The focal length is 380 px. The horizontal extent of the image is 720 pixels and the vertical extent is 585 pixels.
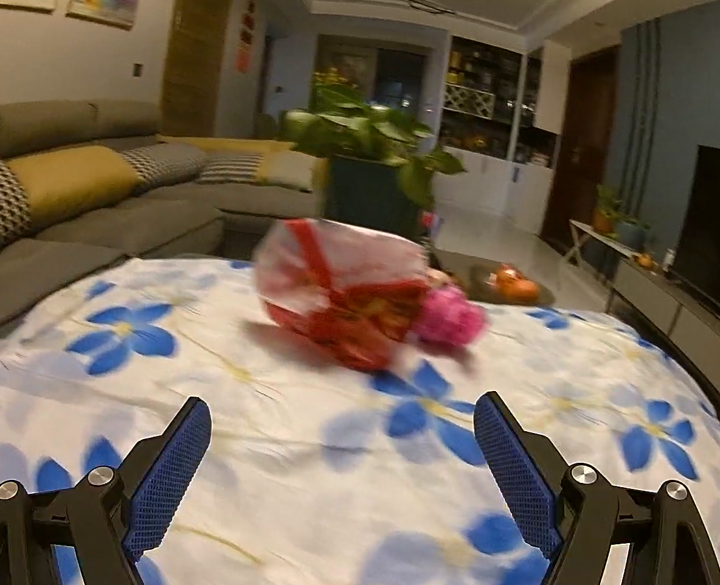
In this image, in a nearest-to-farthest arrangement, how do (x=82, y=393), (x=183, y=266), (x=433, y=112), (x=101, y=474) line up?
(x=101, y=474)
(x=82, y=393)
(x=183, y=266)
(x=433, y=112)

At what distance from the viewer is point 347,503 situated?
0.174 metres

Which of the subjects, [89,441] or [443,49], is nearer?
[89,441]

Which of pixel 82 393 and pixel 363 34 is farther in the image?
pixel 363 34

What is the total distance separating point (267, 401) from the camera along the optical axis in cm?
22.4

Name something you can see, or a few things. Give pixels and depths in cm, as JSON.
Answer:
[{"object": "pink wad", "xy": [448, 320], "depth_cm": 32.5}, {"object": "flowered tablecloth", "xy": [287, 524], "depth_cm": 15.7}]

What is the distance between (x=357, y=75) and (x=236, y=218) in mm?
3942

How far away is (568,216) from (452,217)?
132.7 cm

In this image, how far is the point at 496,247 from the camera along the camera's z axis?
3086mm

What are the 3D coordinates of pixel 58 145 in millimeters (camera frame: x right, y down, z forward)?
(-1351, -686, 1160)

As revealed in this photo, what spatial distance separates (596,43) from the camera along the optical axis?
8.656ft

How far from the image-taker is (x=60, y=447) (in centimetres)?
14.1

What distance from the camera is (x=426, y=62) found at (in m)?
4.205

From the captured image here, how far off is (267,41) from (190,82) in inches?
79.23

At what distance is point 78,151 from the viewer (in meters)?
1.170

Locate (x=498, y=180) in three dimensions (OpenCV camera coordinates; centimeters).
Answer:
(184.5, -148.7, 455.0)

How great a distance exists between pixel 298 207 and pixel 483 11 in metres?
3.895

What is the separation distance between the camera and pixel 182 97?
96.73 inches
